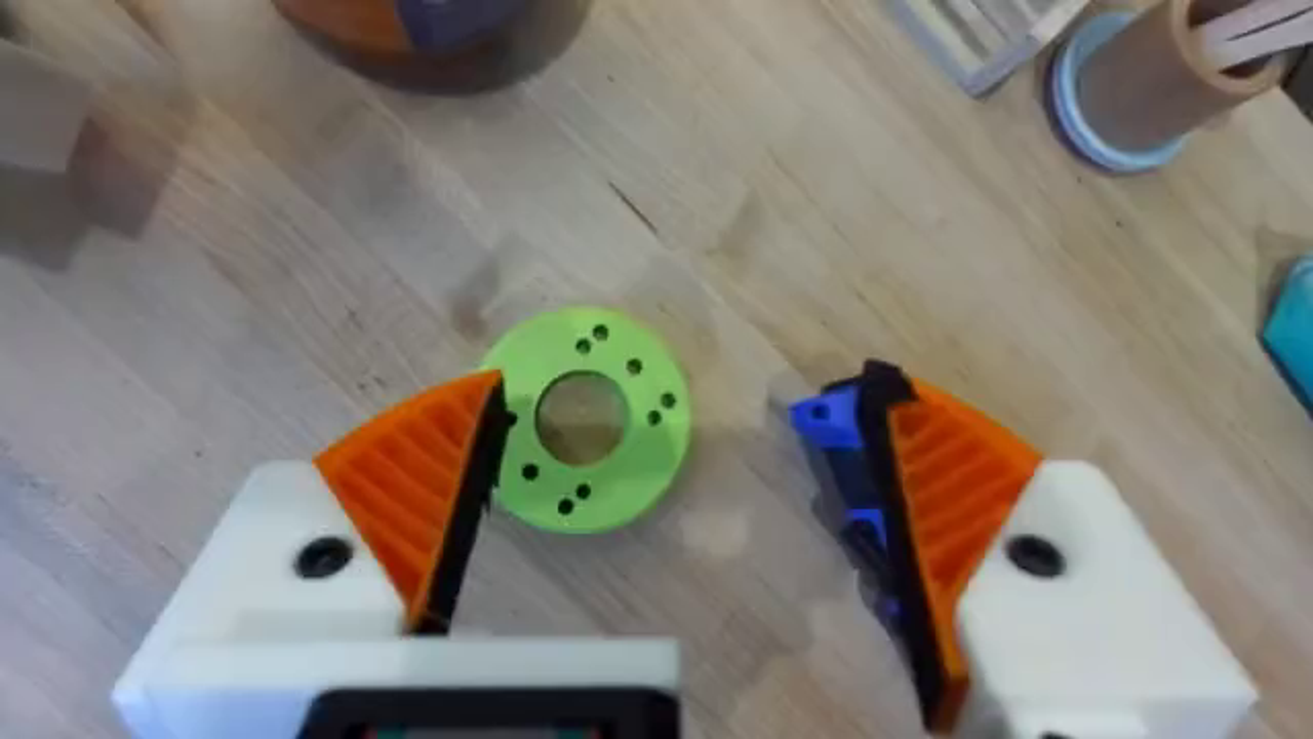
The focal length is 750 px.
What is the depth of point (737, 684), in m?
0.314
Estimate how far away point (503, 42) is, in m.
0.318
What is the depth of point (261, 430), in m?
0.284
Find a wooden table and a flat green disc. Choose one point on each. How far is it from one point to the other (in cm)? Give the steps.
Wooden table: pixel (208, 269), depth: about 28.5 cm
Flat green disc: pixel (585, 419), depth: about 30.5 cm
Difference across the image: about 15.3 cm
Depth difference = 30.5 - 28.5 = 2.0 cm
Total distance = sqrt(difference across the image^2 + depth difference^2) = sqrt(15.3^2 + 2.0^2) = 15.4 cm
